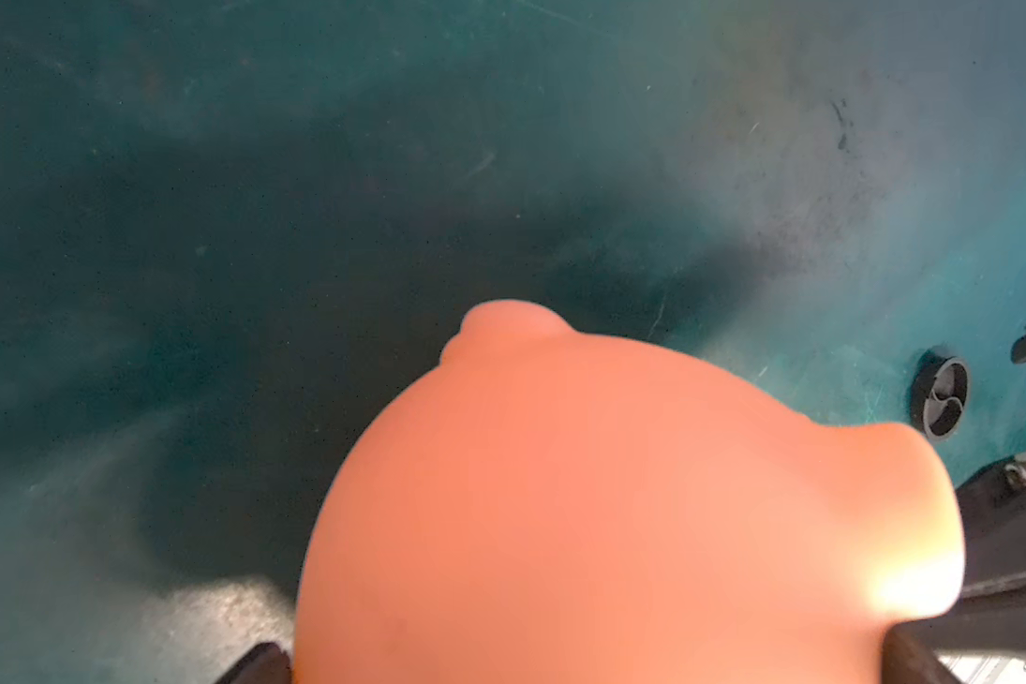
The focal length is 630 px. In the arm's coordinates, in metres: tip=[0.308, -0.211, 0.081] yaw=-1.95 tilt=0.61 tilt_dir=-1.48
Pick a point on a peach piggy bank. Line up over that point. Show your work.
Peach piggy bank: pixel (617, 565)
Where the gripper would land: (580, 628)
Offset right in the picture ≈ -0.002 m
Offset up in the picture ≈ 0.019 m
Picture right, in the arm's axes = (cos(yaw), sin(yaw)) = (cos(-1.95), sin(-1.95)) = (-0.370, -0.929)
Picture up, in the arm's axes = (-sin(yaw), cos(yaw)) = (0.929, -0.370)
Move = offset right · picture right + offset up · picture up = -0.002 · (-0.370, -0.929) + 0.019 · (0.929, -0.370) = (0.018, -0.005) m
New position = tip + move = (0.308, -0.211) + (0.018, -0.005) = (0.326, -0.216) m
Distance to move = √(0.018² + (-0.005)²) = 0.019 m
Lined up to begin with (within 0.02 m)? 0.019 < 0.02, so yes
